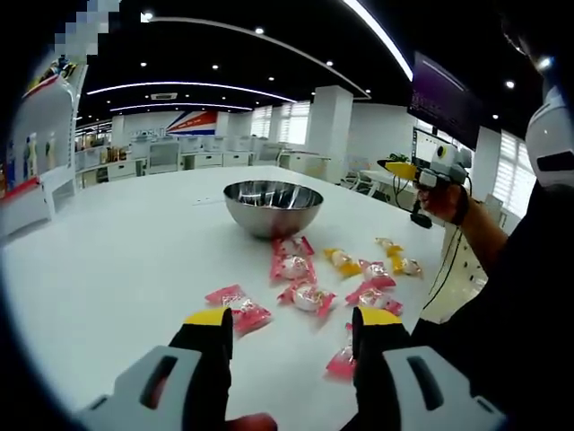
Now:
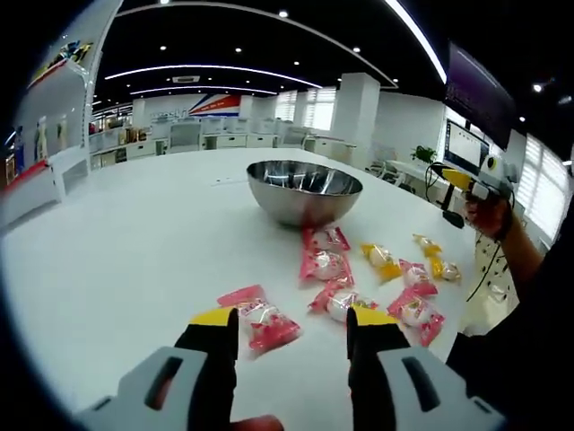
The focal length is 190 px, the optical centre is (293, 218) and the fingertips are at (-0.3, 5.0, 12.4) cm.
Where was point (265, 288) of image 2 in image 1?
[242, 287]
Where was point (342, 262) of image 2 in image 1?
[306, 264]
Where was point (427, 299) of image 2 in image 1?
[384, 290]
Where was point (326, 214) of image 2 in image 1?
[291, 226]
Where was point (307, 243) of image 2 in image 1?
[276, 251]
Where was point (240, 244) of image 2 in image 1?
[219, 254]
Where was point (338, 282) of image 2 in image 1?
[303, 279]
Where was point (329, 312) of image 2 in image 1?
[295, 302]
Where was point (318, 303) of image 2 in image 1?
[286, 295]
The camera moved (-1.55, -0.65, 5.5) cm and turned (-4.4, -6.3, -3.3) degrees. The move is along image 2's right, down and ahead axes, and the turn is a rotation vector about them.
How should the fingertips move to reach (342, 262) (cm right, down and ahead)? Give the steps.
Match in image 1: (306, 264)
Lens distortion: too large to triangulate
Depth by eye ≈ 23.4 cm
Right of the camera ≈ 6.3 cm
Down from the camera ≈ 5.6 cm
Offset = (right, down, depth) - fingertips = (6.3, 5.6, 23.4) - (-0.3, 5.0, 12.4) = (6.6, 0.6, 11.0) cm
Between the fingers? no
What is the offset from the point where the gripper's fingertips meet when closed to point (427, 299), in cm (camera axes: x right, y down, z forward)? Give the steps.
Match in image 1: (384, 290)
Lens distortion: too large to triangulate
Depth by eye ≈ 19.8 cm
Right of the camera ≈ 18.7 cm
Down from the camera ≈ 11.2 cm
Offset = (right, down, depth) - fingertips = (18.7, 11.2, 19.8) - (-0.3, 5.0, 12.4) = (19.0, 6.2, 7.4) cm
Between the fingers? no
